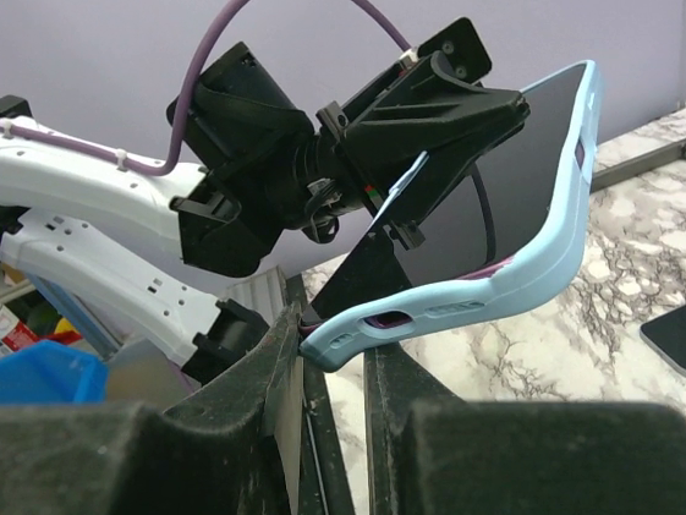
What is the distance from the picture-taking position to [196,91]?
28.0 centimetres

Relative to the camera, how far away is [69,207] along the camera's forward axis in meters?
0.382

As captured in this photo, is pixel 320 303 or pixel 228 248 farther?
pixel 228 248

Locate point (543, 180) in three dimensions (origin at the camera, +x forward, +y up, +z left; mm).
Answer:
(124, 20, -53)

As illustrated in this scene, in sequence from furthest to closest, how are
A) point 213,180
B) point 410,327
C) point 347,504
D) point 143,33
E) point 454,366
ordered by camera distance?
point 143,33, point 454,366, point 347,504, point 213,180, point 410,327

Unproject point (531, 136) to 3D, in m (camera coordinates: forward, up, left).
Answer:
(0.160, 0.041, -0.064)

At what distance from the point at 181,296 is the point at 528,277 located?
16.74 inches

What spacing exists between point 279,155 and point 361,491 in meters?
0.326

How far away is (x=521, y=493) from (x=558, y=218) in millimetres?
84

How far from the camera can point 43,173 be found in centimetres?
36.5

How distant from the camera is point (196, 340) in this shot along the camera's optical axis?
1.498 ft

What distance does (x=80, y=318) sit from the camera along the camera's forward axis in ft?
2.384

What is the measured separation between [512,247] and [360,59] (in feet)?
2.046

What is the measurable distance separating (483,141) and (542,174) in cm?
6.8

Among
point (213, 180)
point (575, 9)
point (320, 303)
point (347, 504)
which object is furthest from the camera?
point (575, 9)

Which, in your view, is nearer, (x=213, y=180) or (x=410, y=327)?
(x=410, y=327)

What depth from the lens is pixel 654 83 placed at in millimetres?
773

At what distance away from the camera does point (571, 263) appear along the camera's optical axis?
10.3 cm

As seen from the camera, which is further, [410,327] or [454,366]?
[454,366]

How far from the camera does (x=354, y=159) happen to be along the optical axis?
0.237 metres

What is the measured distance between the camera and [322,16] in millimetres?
629

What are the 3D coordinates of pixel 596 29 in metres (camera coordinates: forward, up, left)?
(0.709, 0.346, -0.385)

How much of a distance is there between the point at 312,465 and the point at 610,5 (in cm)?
75.9
